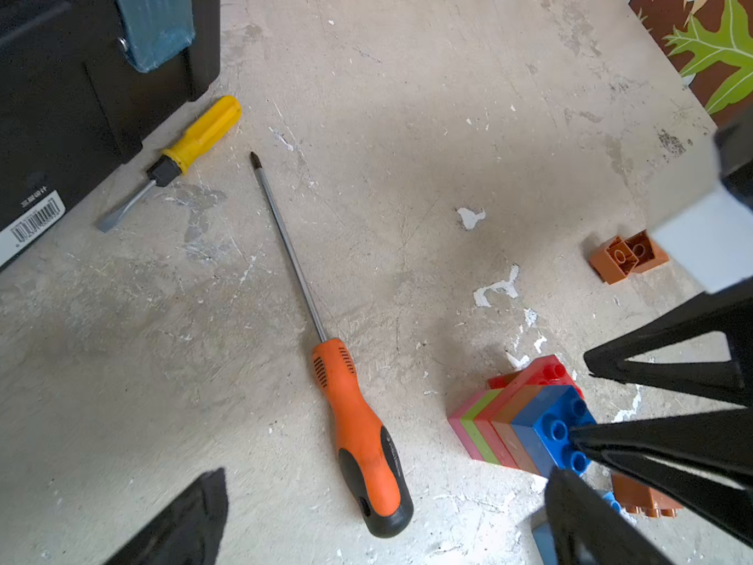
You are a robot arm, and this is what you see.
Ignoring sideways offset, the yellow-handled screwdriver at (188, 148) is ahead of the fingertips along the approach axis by 8 inches.
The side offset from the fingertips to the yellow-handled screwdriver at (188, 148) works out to 5 inches to the left.
